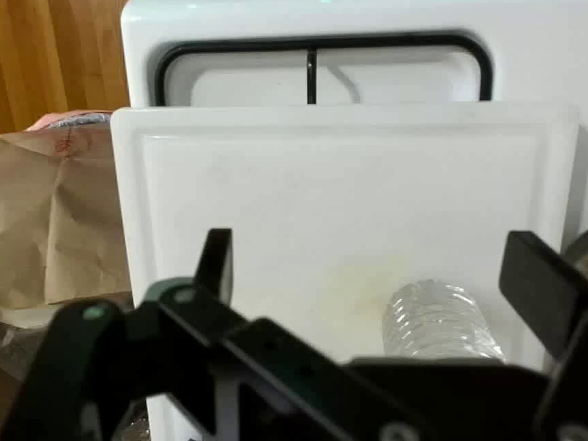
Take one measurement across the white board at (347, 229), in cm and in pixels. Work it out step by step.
Actual size: about 28.5 cm
Edge pixels: (124, 222), (560, 236)
Apparent size = sqrt((560 - 124)^2 + (236 - 222)^2) = 436 px
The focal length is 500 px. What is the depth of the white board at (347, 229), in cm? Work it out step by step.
Depth = focal length * actual size / apparent size = 500 * 28.5 / 436 = 32.7 cm
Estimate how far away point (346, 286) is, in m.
0.340
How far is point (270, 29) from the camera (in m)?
0.317
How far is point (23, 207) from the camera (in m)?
0.601
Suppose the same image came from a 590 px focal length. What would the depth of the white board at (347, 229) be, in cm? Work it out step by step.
Depth = focal length * actual size / apparent size = 590 * 28.5 / 436 = 38.6 cm
